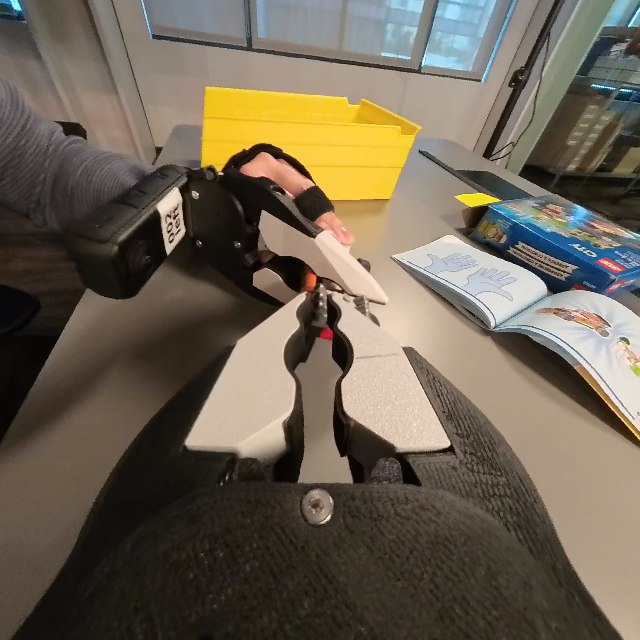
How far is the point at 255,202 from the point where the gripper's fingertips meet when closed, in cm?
7.8

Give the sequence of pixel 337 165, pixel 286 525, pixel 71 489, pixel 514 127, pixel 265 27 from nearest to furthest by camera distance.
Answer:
pixel 286 525 → pixel 71 489 → pixel 337 165 → pixel 265 27 → pixel 514 127

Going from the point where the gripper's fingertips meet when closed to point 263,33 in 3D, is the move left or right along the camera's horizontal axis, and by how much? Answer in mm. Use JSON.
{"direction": "left", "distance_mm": 446}

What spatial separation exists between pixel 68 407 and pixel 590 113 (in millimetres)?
4135

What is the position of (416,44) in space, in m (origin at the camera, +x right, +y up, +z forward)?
(0.861, 2.465, 2.403)

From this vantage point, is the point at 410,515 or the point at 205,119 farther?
the point at 205,119

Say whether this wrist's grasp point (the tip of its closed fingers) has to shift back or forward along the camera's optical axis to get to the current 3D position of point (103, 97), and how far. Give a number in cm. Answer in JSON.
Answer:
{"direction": "forward", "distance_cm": 180.0}

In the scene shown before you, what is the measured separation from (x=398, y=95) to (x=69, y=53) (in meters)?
2.57

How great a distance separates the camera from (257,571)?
0.139 feet

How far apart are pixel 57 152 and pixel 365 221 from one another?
35.4cm

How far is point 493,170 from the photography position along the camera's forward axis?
0.63m

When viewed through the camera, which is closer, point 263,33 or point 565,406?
point 565,406

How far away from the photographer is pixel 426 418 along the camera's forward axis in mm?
71

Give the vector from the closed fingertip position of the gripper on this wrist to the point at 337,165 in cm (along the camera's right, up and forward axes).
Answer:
(2.5, 20.3, 22.4)

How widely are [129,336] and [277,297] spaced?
11.7cm

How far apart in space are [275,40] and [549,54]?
2318 millimetres

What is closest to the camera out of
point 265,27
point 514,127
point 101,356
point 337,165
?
point 101,356

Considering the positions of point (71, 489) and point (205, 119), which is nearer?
point (71, 489)

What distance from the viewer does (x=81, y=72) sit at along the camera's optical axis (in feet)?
6.05

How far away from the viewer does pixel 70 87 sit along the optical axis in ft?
6.12

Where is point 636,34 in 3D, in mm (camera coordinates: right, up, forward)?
(2708, 2449, 2300)

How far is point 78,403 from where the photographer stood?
0.550ft

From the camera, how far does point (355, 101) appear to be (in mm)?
2523

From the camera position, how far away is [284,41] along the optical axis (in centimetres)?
218.2

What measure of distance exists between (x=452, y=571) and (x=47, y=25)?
3.01 m

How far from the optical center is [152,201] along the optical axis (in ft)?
0.54

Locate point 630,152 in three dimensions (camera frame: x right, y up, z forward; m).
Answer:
(3.278, 1.774, 2.838)
